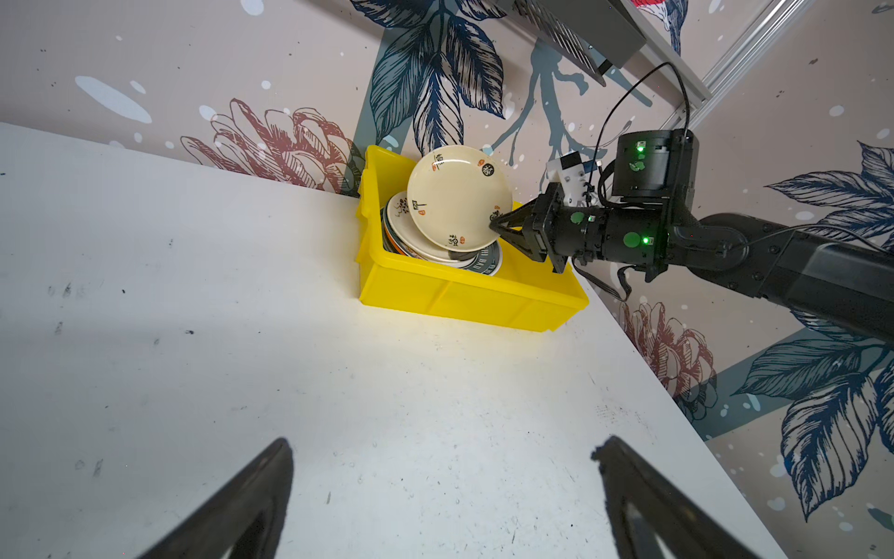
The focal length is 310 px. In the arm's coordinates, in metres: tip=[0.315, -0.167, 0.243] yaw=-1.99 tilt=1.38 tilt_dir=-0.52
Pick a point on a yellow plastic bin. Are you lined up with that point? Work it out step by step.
Yellow plastic bin: pixel (464, 296)
Where the gripper would land if lowered straight down: below the picture
Gap right in the picture ≈ 0.117 m
Gap up in the picture ≈ 0.276 m
Picture right, in the arm's axes = (cos(yaw), sin(yaw)) = (cos(-1.99), sin(-1.99)) = (-0.407, -0.913)
Picture up, in the arm's axes = (-sin(yaw), cos(yaw)) = (0.913, -0.407)
Move = gap right × picture right + gap up × picture up = 0.117 × (-0.407, -0.913) + 0.276 × (0.913, -0.407) = (0.204, -0.219) m
Target = tip + move = (0.315, -0.167) + (0.204, -0.219) = (0.519, -0.386) m
Length of the move = √(0.204² + (-0.219)²) = 0.299 m
Lined up (within 0.02 m)? 0.299 ≥ 0.02, so no
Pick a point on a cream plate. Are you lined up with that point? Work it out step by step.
Cream plate: pixel (457, 199)
Where the gripper would land if lowered straight down: below the picture
Gap right in the picture ≈ 0.071 m
Gap up in the picture ≈ 0.385 m
Picture right, in the arm's axes = (cos(yaw), sin(yaw)) = (cos(-1.99), sin(-1.99)) = (-0.407, -0.913)
Picture up, in the arm's axes = (-sin(yaw), cos(yaw)) = (0.913, -0.407)
Move = gap right × picture right + gap up × picture up = 0.071 × (-0.407, -0.913) + 0.385 × (0.913, -0.407) = (0.323, -0.222) m
Target = tip + move = (0.315, -0.167) + (0.323, -0.222) = (0.638, -0.389) m
Length of the move = √(0.323² + (-0.222)²) = 0.392 m
Lined up (within 0.02 m)? 0.392 ≥ 0.02, so no
